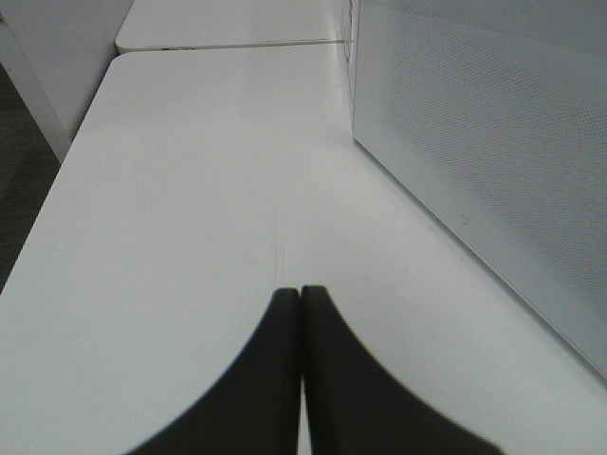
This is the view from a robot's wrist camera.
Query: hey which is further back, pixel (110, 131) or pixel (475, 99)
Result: pixel (110, 131)
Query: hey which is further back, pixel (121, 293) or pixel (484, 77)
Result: pixel (121, 293)
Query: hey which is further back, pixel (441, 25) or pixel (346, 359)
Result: pixel (441, 25)
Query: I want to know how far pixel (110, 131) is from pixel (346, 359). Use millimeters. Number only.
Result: 564
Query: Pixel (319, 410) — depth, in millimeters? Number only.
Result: 70
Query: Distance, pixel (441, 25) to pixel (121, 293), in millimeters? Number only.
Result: 341
